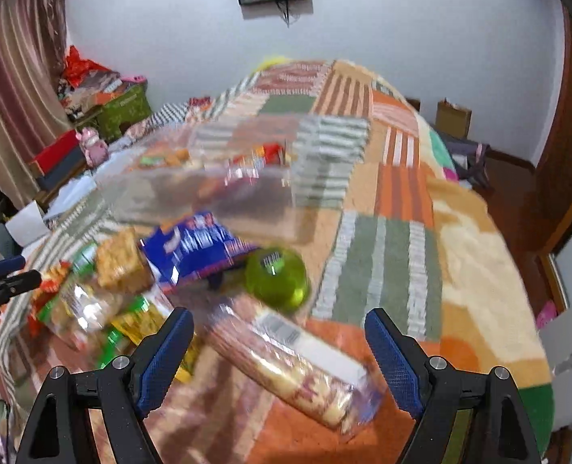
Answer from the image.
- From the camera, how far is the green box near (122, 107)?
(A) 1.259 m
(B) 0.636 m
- A
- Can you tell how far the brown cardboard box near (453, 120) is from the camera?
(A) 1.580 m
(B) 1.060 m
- B
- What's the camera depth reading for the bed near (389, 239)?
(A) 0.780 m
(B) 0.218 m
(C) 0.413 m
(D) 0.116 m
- B
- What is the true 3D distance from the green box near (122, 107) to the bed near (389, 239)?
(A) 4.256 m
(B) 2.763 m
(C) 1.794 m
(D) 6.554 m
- C
